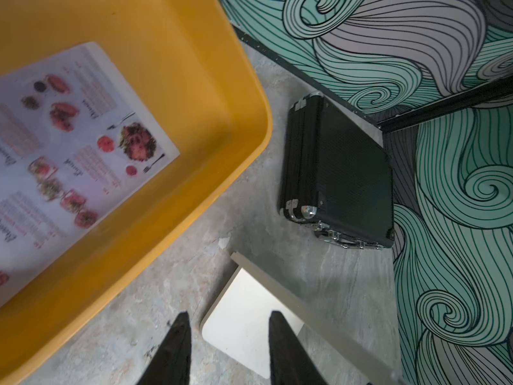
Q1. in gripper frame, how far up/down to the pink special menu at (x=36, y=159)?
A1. For the arm to point straight at the pink special menu at (x=36, y=159), its up/down shift in the tool frame is 2.7 centimeters up.

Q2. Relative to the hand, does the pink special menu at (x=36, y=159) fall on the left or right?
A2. Relative to the end effector, the pink special menu at (x=36, y=159) falls on the left.

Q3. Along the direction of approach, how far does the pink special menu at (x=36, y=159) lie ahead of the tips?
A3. Along the gripper's pointing direction, the pink special menu at (x=36, y=159) lies ahead of the fingertips by 12.8 centimeters.

